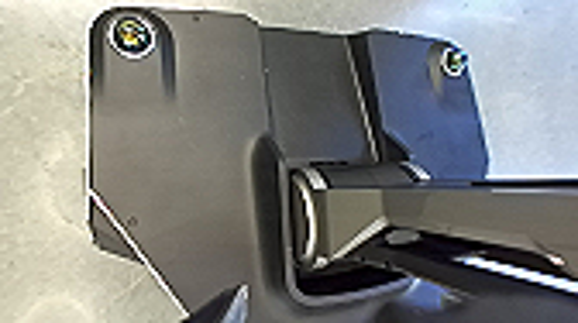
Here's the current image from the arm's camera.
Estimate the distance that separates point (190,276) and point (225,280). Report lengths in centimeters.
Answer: 4.1
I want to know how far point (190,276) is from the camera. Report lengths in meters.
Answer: 0.369
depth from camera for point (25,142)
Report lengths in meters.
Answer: 0.601
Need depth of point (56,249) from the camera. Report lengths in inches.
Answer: 24.3
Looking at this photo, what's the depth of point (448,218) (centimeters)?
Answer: 24.1
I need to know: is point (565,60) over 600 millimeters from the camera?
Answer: Yep.
